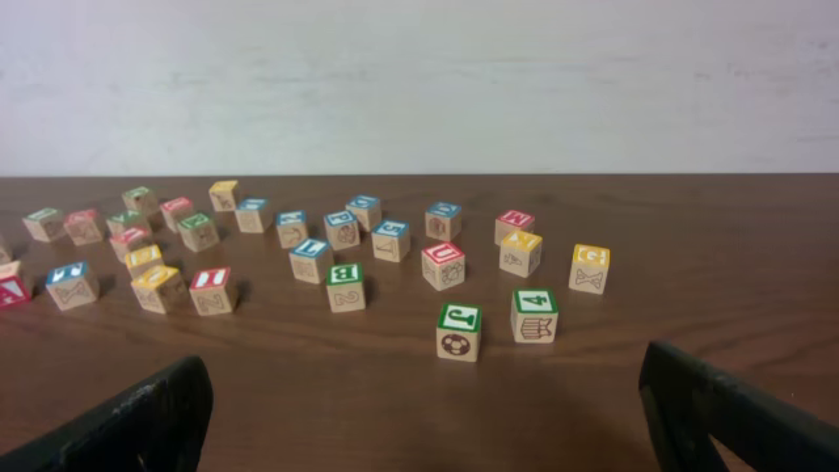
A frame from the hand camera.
1. Which arrow key, left or right, moves a cursor on this image from the yellow-topped cube near (x=519, y=257) toward the blue-lettered cube near (x=71, y=279)?
A) right B) left
B)
2. If a person looks straight into the lens, is the yellow-topped cube near (x=519, y=257) on their right side relative to the blue-lettered cube near (x=71, y=279)?
A) yes B) no
B)
